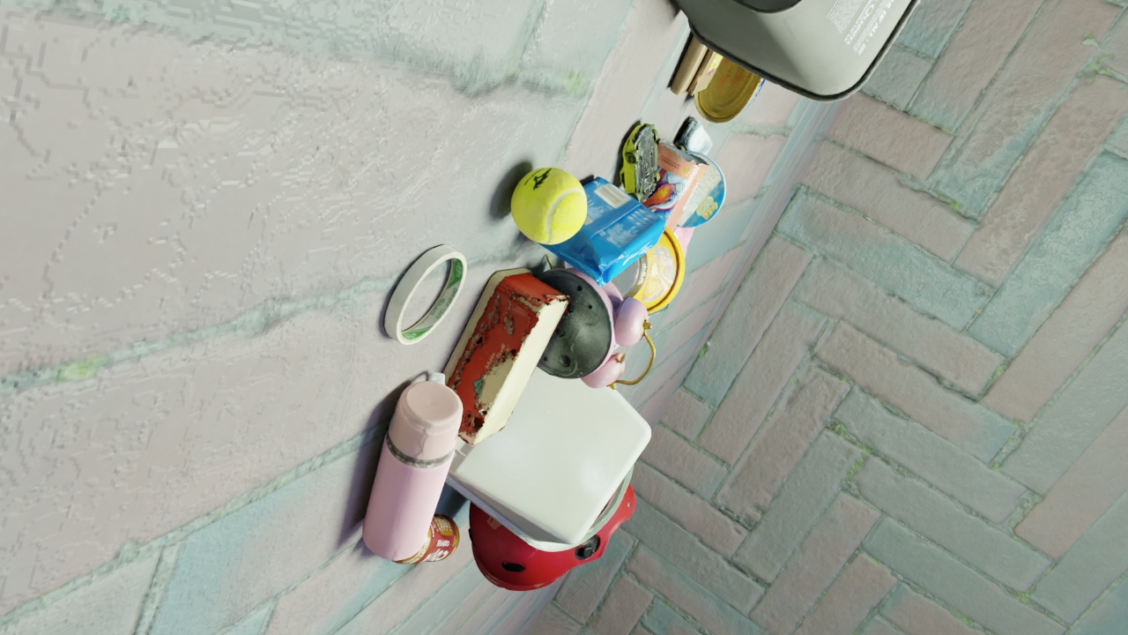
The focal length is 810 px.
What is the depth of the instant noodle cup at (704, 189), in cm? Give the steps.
Edges: (696, 152), (693, 227)
Real size ≈ 10.1 cm
Apparent size = √((696 - 693)² + (227 - 152)²) = 75 px
Depth = focal length × real size / apparent size = 810 × 10.1 / 75 = 109.1 cm
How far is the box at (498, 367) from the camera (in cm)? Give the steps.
Edges: (540, 280), (459, 435)
Real size ≈ 17.4 cm
Apparent size = √((540 - 459)² + (435 - 280)²) = 175 px
Depth = focal length × real size / apparent size = 810 × 17.4 / 175 = 80.5 cm
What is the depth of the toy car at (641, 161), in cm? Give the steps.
Edges: (640, 121), (640, 202)
Real size ≈ 9.1 cm
Apparent size = 202 - 121 = 81 px
Depth = focal length × real size / apparent size = 810 × 9.1 / 81 = 91.0 cm
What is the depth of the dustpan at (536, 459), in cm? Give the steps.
Edges: (618, 392), (512, 532)
Real size ≈ 21.0 cm
Apparent size = √((618 - 512)² + (532 - 392)²) = 176 px
Depth = focal length × real size / apparent size = 810 × 21.0 / 176 = 96.6 cm
